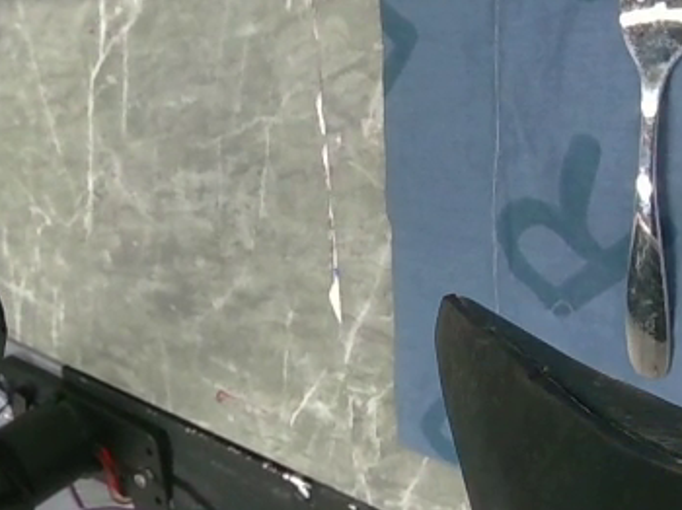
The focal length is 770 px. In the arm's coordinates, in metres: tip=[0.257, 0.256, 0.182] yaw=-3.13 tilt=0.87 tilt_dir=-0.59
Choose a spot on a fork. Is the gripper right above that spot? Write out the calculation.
Fork: pixel (659, 12)
Spot straight below the gripper: (573, 132)
Gap right in the picture ≈ 0.018 m
Gap up in the picture ≈ 0.042 m
Picture right, in the arm's axes = (cos(yaw), sin(yaw)) = (cos(-3.13), sin(-3.13)) = (-1.000, -0.012)
Picture up, in the arm's axes = (-sin(yaw), cos(yaw)) = (0.012, -1.000)
Move = gap right × picture right + gap up × picture up = 0.018 × (-1.000, -0.012) + 0.042 × (0.012, -1.000) = (-0.017, -0.042) m
Goal = tip + move = (0.257, 0.256) + (-0.017, -0.042) = (0.240, 0.214) m
Length of the move = √((-0.017)² + (-0.042)²) = 0.045 m
Lined up (within 0.02 m)? 0.045 ≥ 0.02, so no
